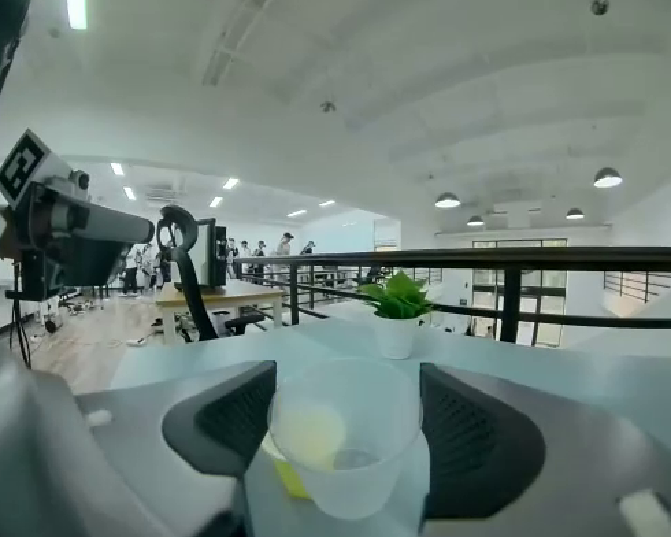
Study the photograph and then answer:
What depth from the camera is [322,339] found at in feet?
1.922

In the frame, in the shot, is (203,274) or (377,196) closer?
(203,274)

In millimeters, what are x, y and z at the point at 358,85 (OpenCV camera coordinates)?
(309, -2790, 2516)

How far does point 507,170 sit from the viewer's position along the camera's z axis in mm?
3943

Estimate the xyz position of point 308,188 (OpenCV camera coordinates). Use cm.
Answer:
(-50.4, -148.3, 367.7)

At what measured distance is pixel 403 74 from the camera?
2.233 meters

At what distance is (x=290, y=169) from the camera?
10.946 ft

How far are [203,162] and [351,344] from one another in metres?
3.152

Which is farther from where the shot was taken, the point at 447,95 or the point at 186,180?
the point at 186,180

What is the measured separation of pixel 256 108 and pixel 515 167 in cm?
578.3

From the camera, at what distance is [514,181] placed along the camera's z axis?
4.179m

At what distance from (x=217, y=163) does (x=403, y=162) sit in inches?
159.36

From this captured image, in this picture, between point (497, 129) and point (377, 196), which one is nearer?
point (497, 129)

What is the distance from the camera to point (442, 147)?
12.431 feet

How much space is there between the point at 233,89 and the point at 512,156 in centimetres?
569.1

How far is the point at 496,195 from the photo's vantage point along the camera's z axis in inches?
185.29

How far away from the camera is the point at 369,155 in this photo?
13.811 ft

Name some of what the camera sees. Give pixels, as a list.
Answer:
- clear cup (351, 463)
- yellow cup (281, 473)
